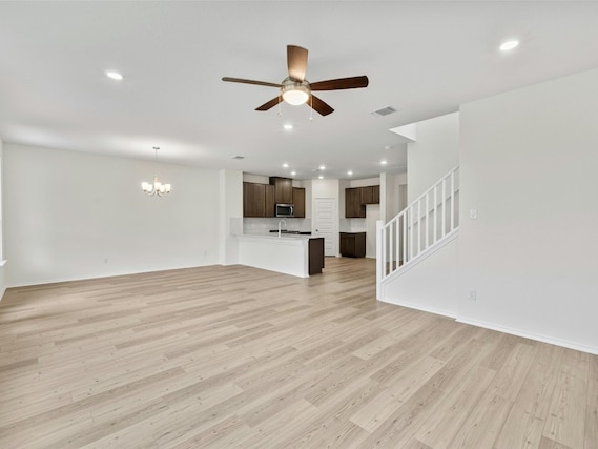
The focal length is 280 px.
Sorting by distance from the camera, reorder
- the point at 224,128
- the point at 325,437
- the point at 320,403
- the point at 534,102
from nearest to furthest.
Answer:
1. the point at 325,437
2. the point at 320,403
3. the point at 534,102
4. the point at 224,128

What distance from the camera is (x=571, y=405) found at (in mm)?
1935

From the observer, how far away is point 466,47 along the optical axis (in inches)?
91.1

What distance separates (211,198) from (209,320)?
5115mm

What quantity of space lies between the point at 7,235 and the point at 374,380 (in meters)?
7.00

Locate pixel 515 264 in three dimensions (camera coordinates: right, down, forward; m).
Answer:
(2.48, 0.46, 3.12)

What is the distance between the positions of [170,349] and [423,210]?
4311 millimetres

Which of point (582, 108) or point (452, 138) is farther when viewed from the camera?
point (452, 138)

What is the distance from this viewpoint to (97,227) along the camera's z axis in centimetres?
649

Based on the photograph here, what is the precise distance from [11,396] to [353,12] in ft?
12.3

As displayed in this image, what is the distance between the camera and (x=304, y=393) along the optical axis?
2.15 metres

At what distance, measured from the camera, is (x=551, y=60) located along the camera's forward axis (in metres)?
2.49

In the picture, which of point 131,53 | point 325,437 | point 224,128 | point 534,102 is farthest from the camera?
point 224,128

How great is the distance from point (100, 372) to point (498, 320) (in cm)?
416

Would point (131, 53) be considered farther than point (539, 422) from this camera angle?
Yes

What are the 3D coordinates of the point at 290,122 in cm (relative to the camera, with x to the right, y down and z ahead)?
(-11, -152, 422)

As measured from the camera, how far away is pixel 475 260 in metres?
3.42

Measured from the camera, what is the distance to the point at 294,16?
78.8 inches

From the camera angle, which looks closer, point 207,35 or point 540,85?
point 207,35

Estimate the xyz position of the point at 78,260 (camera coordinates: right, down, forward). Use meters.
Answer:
(-4.73, 0.77, 6.31)

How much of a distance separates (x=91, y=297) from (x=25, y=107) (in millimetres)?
2973

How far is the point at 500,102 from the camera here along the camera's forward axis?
3203 millimetres

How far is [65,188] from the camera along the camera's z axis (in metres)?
6.15
